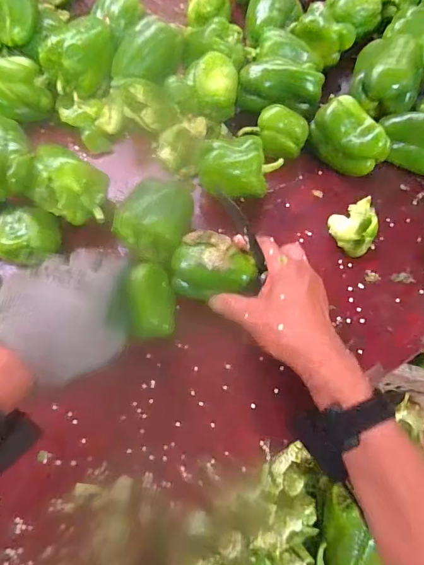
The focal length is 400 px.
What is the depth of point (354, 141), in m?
0.505
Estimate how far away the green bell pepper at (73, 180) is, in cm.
49.8
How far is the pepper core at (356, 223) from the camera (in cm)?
49.5
